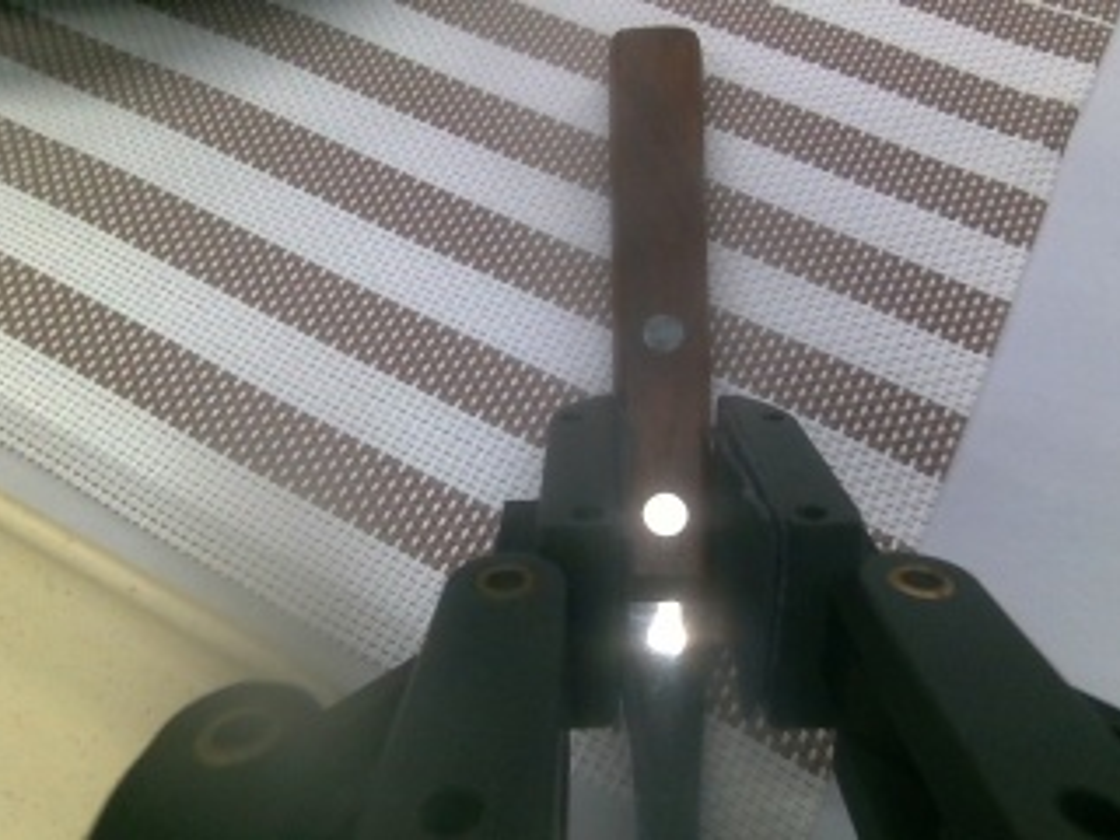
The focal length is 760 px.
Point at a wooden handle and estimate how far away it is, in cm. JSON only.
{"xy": [663, 344], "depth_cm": 9.5}
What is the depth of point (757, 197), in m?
0.129
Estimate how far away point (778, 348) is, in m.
0.119
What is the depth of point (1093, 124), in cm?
13.5
